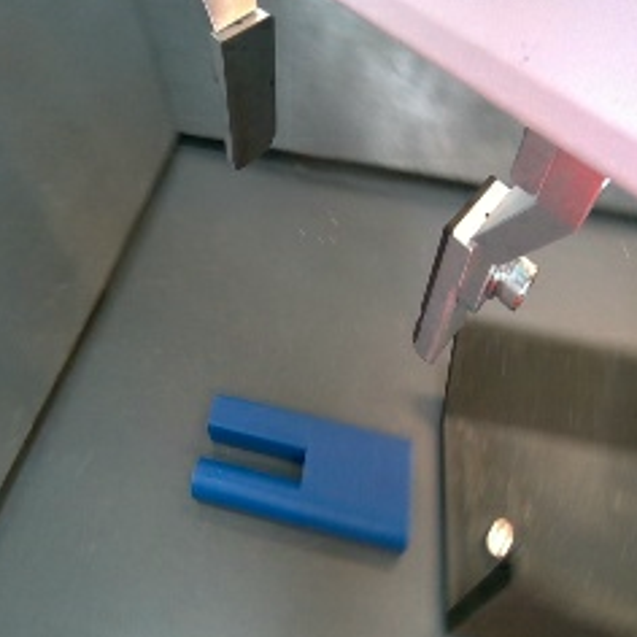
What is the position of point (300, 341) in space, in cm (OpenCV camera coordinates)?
(-1.0, 1.0, 24.9)

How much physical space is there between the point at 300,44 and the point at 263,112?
0.17m

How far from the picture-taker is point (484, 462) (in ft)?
0.69

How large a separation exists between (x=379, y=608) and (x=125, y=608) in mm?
110

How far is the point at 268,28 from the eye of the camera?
0.15 metres

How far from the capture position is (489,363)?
0.22 m

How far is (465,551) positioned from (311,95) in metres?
0.25

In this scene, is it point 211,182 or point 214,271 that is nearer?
point 214,271

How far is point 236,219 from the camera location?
0.965ft

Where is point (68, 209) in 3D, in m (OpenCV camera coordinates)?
(-0.148, -0.049, 0.243)

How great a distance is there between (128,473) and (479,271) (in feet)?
0.59

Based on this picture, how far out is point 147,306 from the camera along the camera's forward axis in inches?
10.08

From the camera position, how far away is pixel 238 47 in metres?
0.14

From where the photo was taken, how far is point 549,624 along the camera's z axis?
0.15 meters

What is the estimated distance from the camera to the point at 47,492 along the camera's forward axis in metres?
0.20

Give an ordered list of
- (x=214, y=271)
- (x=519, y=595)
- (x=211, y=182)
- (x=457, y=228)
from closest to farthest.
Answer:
(x=457, y=228), (x=519, y=595), (x=214, y=271), (x=211, y=182)

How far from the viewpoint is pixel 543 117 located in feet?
0.22

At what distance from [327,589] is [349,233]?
172 mm

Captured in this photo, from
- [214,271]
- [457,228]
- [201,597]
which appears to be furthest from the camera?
[214,271]

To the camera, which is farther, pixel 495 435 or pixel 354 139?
pixel 354 139

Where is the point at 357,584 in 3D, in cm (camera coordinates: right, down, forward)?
(1.7, 8.9, 18.9)

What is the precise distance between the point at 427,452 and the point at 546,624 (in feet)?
0.27

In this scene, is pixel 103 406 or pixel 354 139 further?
pixel 354 139
